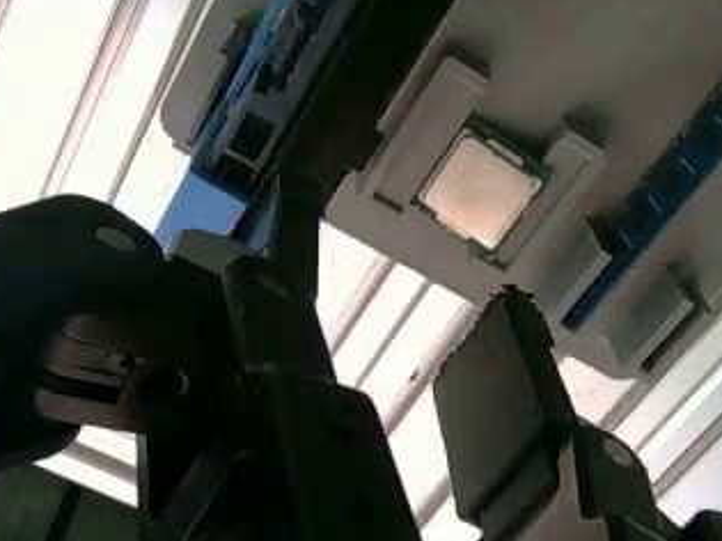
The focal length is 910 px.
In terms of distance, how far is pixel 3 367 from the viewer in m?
0.09

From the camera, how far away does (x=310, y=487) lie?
7.9 centimetres

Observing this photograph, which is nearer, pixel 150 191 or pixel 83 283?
pixel 83 283

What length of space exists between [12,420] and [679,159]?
0.26 meters

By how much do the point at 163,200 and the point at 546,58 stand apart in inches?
5.65

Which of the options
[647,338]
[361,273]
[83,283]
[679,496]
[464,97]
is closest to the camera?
[83,283]

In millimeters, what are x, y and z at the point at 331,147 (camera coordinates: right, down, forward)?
(-5, -21, 161)

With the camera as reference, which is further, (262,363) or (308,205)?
(308,205)

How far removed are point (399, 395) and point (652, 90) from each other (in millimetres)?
153

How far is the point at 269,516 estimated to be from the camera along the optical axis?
8.1 cm

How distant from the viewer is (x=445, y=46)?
0.979ft

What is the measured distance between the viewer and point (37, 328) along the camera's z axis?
0.299 ft

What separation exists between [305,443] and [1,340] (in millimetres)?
31

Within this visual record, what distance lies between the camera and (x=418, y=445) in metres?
0.39

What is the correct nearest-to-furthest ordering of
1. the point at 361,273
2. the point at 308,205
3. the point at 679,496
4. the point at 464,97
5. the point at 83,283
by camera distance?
1. the point at 83,283
2. the point at 308,205
3. the point at 464,97
4. the point at 361,273
5. the point at 679,496

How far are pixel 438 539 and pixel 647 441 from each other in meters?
0.10

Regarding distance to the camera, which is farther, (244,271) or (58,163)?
(58,163)

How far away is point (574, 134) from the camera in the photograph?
0.30 meters

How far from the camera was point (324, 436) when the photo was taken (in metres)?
0.09

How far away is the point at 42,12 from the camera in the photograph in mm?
305

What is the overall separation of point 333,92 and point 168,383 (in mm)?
67

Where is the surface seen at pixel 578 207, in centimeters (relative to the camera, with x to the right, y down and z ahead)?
(7.6, -2.2, 32.5)

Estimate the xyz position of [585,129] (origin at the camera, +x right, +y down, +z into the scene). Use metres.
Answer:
(0.075, -0.047, 0.311)
